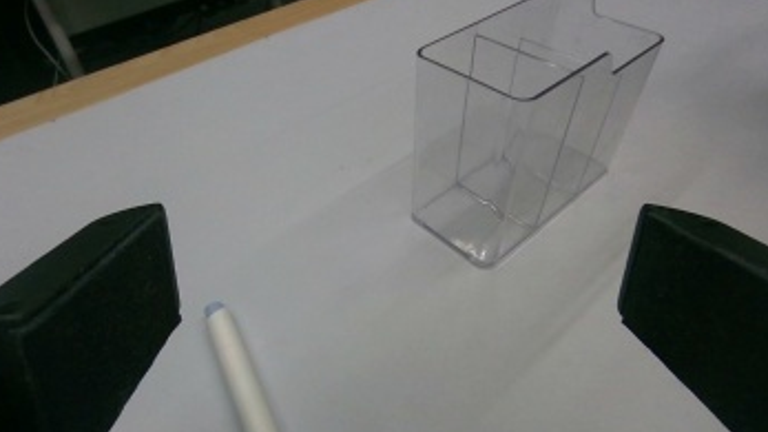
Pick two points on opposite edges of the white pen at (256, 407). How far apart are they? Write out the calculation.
Real size ≈ 1.4 cm
Edge pixels: (236, 416), (269, 403)
Size in pixels = √((269 - 236)² + (416 - 403)²) = 35 px
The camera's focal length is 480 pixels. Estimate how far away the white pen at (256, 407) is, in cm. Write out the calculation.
Distance from the camera = focal length × real size / size in pixels = 480 × 1.4 / 35 = 19.2 cm
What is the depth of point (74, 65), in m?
1.557
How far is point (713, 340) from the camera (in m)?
0.075
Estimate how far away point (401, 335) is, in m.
0.235
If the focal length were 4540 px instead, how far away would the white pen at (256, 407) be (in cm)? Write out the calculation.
Distance from the camera = focal length × real size / size in pixels = 4540 × 1.4 / 35 = 181.6 cm
